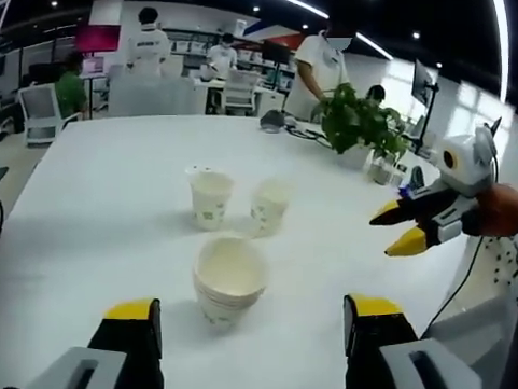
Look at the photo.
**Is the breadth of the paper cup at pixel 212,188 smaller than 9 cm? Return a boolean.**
True

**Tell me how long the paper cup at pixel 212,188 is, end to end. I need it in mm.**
105 mm end to end.

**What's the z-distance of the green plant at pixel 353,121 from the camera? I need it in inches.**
Somewhere near 27.6 in.

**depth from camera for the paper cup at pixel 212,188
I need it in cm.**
About 38.9 cm from the camera.

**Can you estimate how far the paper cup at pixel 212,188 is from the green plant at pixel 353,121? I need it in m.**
Looks like 0.581 m.

